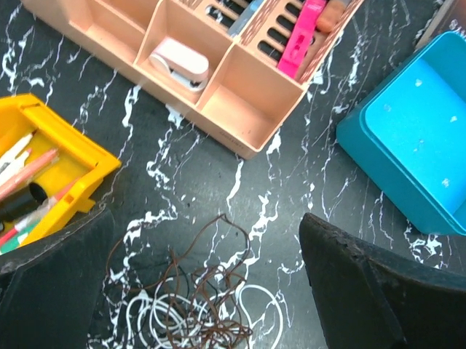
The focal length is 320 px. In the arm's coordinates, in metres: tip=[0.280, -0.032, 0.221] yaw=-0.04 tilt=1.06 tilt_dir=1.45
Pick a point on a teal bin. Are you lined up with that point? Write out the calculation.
Teal bin: pixel (429, 134)
Where the gripper would land, going straight down: (180, 226)
Offset right in the image ≈ 0.323 m
Offset up in the image ≈ 0.120 m
Image right, in the arm's axes = (cos(yaw), sin(yaw)) = (cos(-0.04), sin(-0.04)) = (0.999, -0.040)
Image up, in the arm's axes = (-sin(yaw), cos(yaw)) = (0.040, 0.999)
Move = offset right × image right + offset up × image up = 0.323 × (0.999, -0.040) + 0.120 × (0.040, 0.999) = (0.327, 0.107) m
New position = tip + move = (0.280, -0.032) + (0.327, 0.107) = (0.607, 0.075) m
Distance to move = √(0.327² + 0.107²) = 0.344 m
Lined up (within 0.02 m)? 0.344 ≥ 0.02, so no
